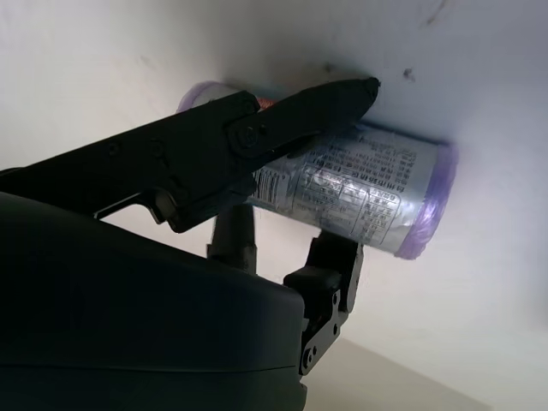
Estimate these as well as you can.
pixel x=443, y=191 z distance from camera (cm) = 11.6
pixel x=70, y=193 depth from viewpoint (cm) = 6.8
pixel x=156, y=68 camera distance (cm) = 17.3
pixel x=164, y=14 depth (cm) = 14.7
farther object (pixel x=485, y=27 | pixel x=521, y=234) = pixel x=521, y=234
